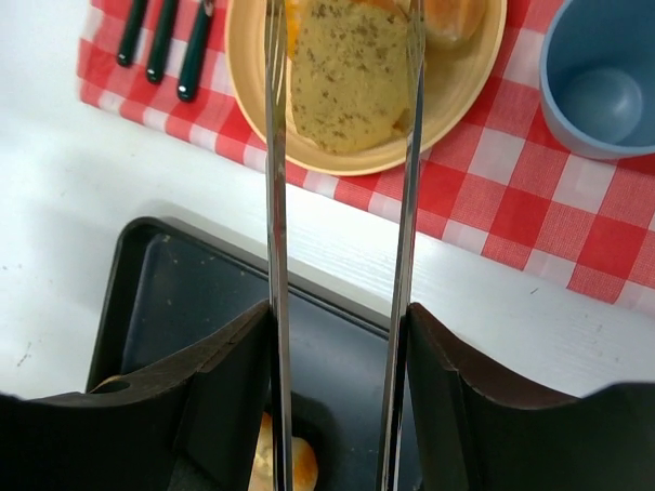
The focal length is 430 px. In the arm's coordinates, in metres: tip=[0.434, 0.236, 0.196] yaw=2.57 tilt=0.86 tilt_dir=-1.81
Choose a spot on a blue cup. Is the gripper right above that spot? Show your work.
Blue cup: pixel (617, 75)
Spot straight below the gripper: (434, 267)
Offset right in the picture ≈ 0.110 m
Offset up in the picture ≈ 0.122 m
Picture right, in the arm's axes = (cos(yaw), sin(yaw)) = (cos(2.57), sin(2.57)) = (-0.841, 0.541)
Picture up, in the arm's axes = (-sin(yaw), cos(yaw)) = (-0.541, -0.841)
Move = offset right × picture right + offset up × picture up = 0.110 × (-0.841, 0.541) + 0.122 × (-0.541, -0.841) = (-0.159, -0.043) m
Target = tip + move = (0.434, 0.236) + (-0.159, -0.043) = (0.275, 0.193) m
Length of the move = √((-0.159)² + (-0.043)²) = 0.165 m
Lined up (within 0.02 m)? 0.165 ≥ 0.02, so no
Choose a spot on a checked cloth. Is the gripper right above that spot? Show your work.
Checked cloth: pixel (563, 227)
Spot straight below the gripper: (434, 267)
Offset right in the picture ≈ 0.084 m
Offset up in the picture ≈ 0.030 m
Picture right, in the arm's axes = (cos(yaw), sin(yaw)) = (cos(2.57), sin(2.57)) = (-0.841, 0.541)
Picture up, in the arm's axes = (-sin(yaw), cos(yaw)) = (-0.541, -0.841)
Move = offset right × picture right + offset up × picture up = 0.084 × (-0.841, 0.541) + 0.030 × (-0.541, -0.841) = (-0.087, 0.020) m
Target = tip + move = (0.434, 0.236) + (-0.087, 0.020) = (0.347, 0.256) m
Length of the move = √((-0.087)² + 0.020²) = 0.089 m
Lined up (within 0.02 m)? 0.089 ≥ 0.02, so no
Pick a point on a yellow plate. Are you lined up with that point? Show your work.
Yellow plate: pixel (247, 53)
Spot straight below the gripper: (434, 267)
Offset right in the picture ≈ -0.139 m
Offset up in the picture ≈ 0.161 m
Picture right, in the arm's axes = (cos(yaw), sin(yaw)) = (cos(2.57), sin(2.57)) = (-0.841, 0.541)
Picture up, in the arm's axes = (-sin(yaw), cos(yaw)) = (-0.541, -0.841)
Move = offset right × picture right + offset up × picture up = -0.139 × (-0.841, 0.541) + 0.161 × (-0.541, -0.841) = (0.030, -0.211) m
Target = tip + move = (0.434, 0.236) + (0.030, -0.211) = (0.464, 0.025) m
Length of the move = √(0.030² + (-0.211)²) = 0.213 m
Lined up (within 0.02 m)? 0.213 ≥ 0.02, so no
